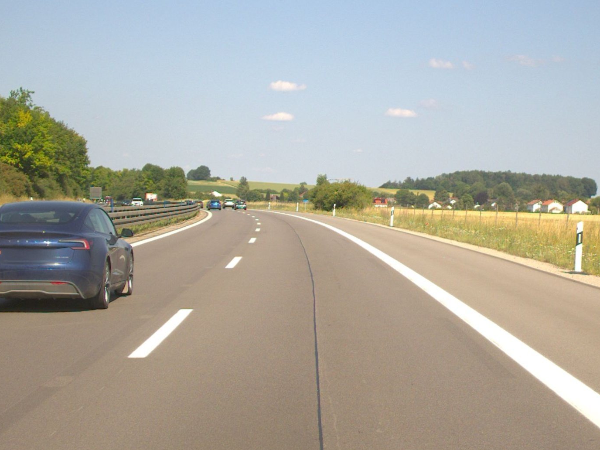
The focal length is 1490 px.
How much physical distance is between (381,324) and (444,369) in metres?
4.71

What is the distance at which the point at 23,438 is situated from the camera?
949 cm

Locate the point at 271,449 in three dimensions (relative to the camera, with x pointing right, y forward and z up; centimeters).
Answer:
(-17, 909, -135)

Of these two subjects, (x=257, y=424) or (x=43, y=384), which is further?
(x=43, y=384)

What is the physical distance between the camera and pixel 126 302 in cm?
2078

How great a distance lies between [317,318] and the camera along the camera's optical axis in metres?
18.5

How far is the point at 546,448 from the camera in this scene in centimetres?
905

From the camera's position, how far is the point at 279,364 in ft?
44.4

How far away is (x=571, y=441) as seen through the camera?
931 centimetres

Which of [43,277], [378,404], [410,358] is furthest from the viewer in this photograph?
[43,277]

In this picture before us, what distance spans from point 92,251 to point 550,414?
27.3 ft

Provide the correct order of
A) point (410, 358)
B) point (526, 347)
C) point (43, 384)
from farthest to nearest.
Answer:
1. point (526, 347)
2. point (410, 358)
3. point (43, 384)

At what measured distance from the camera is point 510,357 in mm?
14208

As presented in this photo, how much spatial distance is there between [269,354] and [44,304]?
383 cm

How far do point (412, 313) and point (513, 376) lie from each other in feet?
22.0

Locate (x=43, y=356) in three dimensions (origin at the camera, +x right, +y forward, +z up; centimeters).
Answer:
(-242, 1419, -123)

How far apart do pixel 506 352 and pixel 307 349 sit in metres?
1.98

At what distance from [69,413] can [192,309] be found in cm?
950

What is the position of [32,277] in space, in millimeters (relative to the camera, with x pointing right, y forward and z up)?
(-3011, 16946, -588)

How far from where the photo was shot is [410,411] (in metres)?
10.6

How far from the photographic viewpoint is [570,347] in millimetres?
15063

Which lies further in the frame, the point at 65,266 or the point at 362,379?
the point at 65,266

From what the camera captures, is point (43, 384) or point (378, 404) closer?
point (378, 404)
